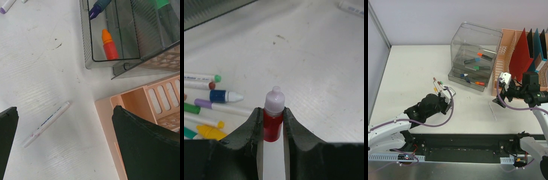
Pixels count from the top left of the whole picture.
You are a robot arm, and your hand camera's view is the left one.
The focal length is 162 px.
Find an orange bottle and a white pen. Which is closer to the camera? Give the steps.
Orange bottle: at (110, 45), depth: about 28.3 cm
White pen: at (46, 124), depth: about 32.2 cm
Compare the depths: 28.3 < 32.2
Closer to the camera: orange bottle
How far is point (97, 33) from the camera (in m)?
0.364
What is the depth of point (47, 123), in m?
0.322
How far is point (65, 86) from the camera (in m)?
0.342
